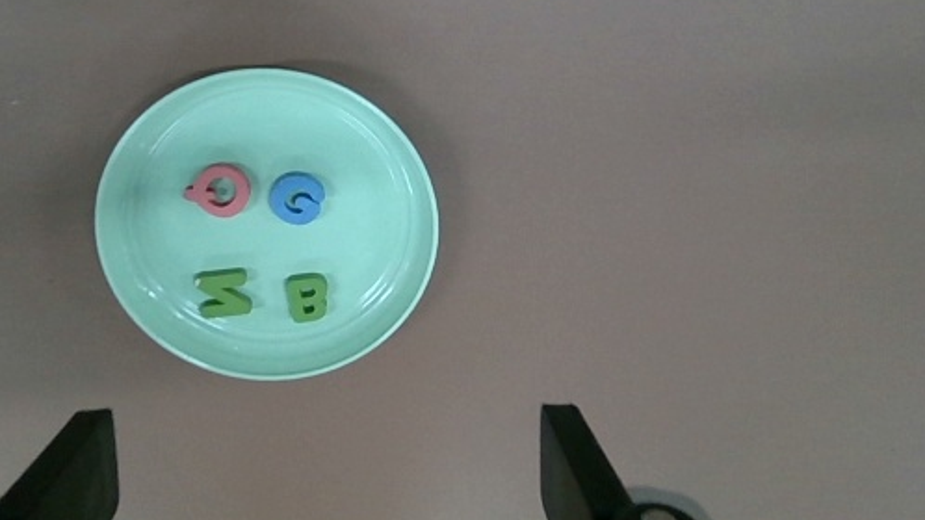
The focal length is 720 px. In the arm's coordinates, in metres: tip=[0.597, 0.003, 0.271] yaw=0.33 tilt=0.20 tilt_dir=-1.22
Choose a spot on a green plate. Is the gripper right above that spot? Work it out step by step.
Green plate: at (327, 288)
Going straight down, the gripper lands at: (349, 117)
Error right in the image: about -0.016 m
Error up in the image: about -0.112 m
Image right, in the arm's axes = (cos(yaw), sin(yaw)) = (cos(0.33), sin(0.33)) = (0.946, 0.324)
Image up, in the arm's axes = (-sin(yaw), cos(yaw)) = (-0.324, 0.946)
Move = error right * image right + error up * image up = -0.016 * (0.946, 0.324) + (-0.112) * (-0.324, 0.946) = (0.021, -0.111) m
Target = tip + move = (0.597, 0.003) + (0.021, -0.111) = (0.618, -0.108) m
Length of the move = sqrt(0.021^2 + (-0.111)^2) = 0.113 m
Lined up (within 0.02 m)? 0.113 >= 0.02, so no
